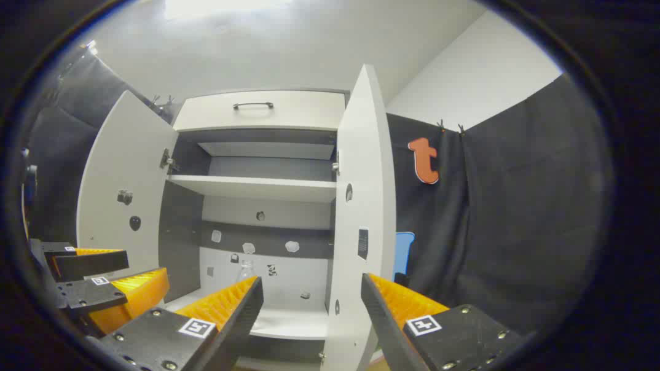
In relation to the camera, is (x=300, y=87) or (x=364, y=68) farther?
(x=300, y=87)

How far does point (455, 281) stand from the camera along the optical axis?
78.2cm

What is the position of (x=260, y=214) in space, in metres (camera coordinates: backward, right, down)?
(-0.675, -0.252, 0.120)

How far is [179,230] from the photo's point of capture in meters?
0.47

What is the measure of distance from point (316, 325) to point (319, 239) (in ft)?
1.15

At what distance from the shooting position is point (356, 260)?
10.35 inches

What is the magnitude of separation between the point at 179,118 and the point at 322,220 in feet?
2.08

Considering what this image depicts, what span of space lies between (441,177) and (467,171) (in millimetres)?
224

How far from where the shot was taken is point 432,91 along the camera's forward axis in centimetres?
138.8

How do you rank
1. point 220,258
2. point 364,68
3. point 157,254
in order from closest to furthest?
1. point 364,68
2. point 157,254
3. point 220,258

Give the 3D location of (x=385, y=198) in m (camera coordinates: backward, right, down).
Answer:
(-0.198, 0.058, 0.014)

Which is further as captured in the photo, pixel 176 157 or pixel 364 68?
pixel 176 157

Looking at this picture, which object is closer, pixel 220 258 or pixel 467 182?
pixel 220 258

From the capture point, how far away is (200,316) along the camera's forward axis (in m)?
0.07

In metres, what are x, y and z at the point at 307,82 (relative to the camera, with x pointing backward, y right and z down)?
(-1.824, -0.209, -1.255)

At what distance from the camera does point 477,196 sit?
2.750ft

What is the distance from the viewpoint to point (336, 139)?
20.91 inches

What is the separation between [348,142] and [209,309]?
354 mm

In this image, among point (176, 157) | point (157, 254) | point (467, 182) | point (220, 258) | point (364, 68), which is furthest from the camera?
point (467, 182)

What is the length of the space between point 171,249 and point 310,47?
1891 mm

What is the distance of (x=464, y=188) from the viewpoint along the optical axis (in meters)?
0.89

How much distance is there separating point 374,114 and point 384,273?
207mm

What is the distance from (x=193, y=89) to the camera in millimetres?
1619
